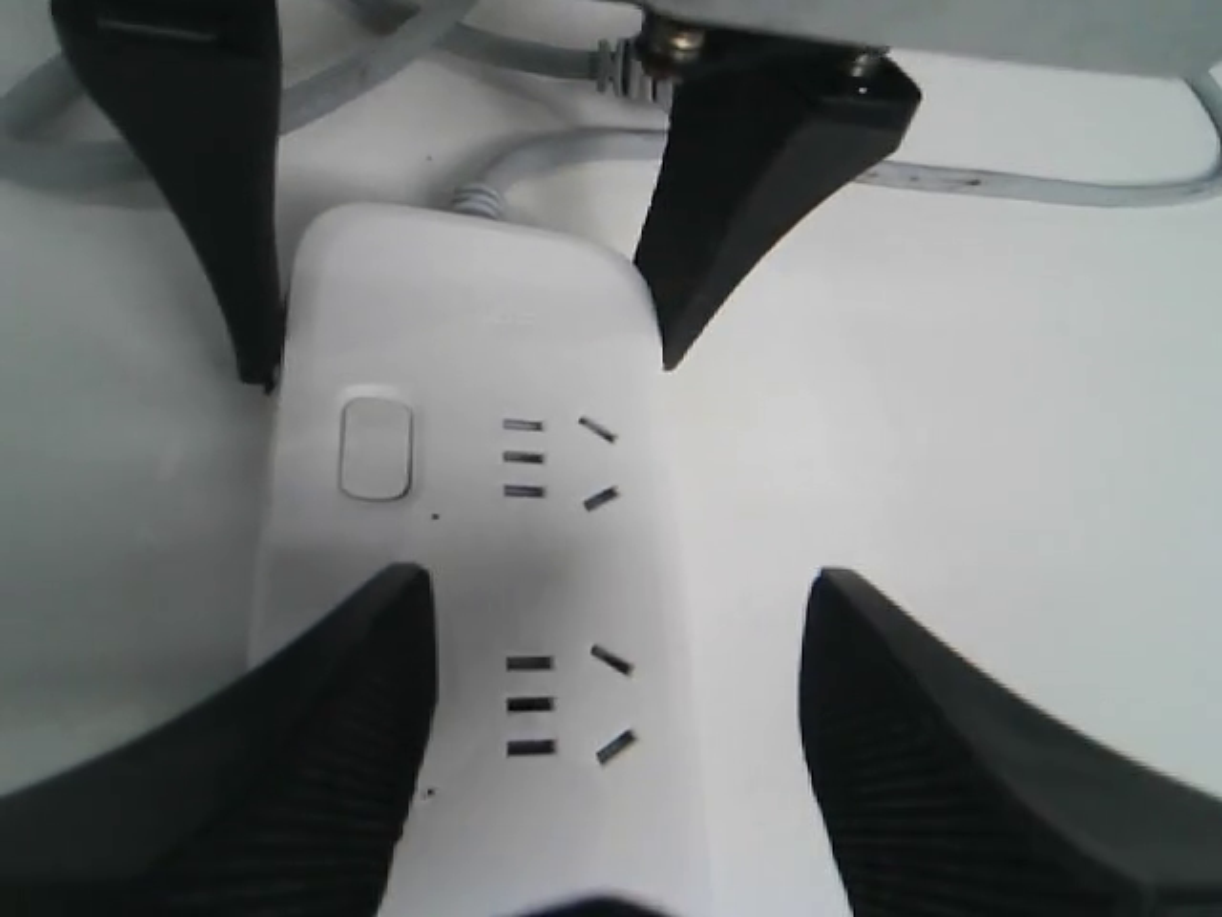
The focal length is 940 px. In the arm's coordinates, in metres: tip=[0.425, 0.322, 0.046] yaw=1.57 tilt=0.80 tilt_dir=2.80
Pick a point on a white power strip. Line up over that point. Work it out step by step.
White power strip: at (472, 362)
Where the gripper would land: (557, 699)
Error right in the image: about -0.016 m
Error up in the image: about 0.055 m
Image right, in the arm's axes = (cos(yaw), sin(yaw)) = (cos(1.57), sin(1.57)) = (0.001, 1.000)
Image up, in the arm's axes = (-sin(yaw), cos(yaw)) = (-1.000, 0.001)
Move = error right * image right + error up * image up = -0.016 * (0.001, 1.000) + 0.055 * (-1.000, 0.001) = (-0.055, -0.016) m
Goal = tip + move = (0.425, 0.322) + (-0.055, -0.016) = (0.370, 0.306) m
Length of the move = sqrt((-0.055)^2 + (-0.016)^2) = 0.057 m
Lined up already (within 0.02 m)? 0.057 >= 0.02, so no
